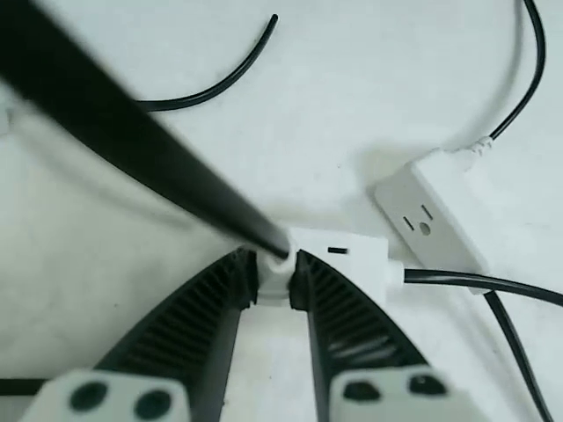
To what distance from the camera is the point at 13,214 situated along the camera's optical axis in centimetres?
14.8

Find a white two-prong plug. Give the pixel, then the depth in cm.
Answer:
(275, 280), 12.7 cm

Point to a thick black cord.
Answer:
[132,132]

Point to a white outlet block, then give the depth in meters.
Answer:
[342, 259], 0.141 meters

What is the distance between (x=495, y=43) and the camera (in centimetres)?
22.0

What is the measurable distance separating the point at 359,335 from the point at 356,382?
0.67 inches

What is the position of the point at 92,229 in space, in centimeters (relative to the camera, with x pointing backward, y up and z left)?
(-15.1, -0.7, 7.5)

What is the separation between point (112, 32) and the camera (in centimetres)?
18.0

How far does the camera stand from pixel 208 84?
18.0 centimetres

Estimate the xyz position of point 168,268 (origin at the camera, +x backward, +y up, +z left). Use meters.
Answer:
(-0.151, -0.022, 0.046)

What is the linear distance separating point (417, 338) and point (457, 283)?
3.0 centimetres

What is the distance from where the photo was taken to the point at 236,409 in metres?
0.140

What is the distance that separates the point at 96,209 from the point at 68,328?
44 mm

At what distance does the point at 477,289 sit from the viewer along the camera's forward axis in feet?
0.489

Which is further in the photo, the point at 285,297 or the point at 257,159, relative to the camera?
the point at 257,159

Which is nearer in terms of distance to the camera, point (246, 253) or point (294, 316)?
point (246, 253)

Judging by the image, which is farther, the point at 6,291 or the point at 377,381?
the point at 6,291

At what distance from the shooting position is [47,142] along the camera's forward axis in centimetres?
15.9

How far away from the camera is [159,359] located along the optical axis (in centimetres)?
8.5

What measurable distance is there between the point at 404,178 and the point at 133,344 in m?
0.106
